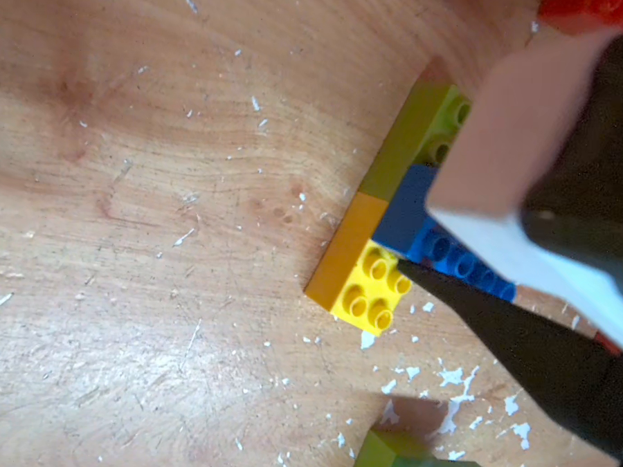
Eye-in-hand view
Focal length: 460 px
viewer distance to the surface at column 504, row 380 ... 32 cm
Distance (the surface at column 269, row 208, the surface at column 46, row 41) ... 10 cm
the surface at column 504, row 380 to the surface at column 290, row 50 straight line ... 24 cm
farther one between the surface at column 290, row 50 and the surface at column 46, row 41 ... the surface at column 290, row 50
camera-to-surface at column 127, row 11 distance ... 14 cm
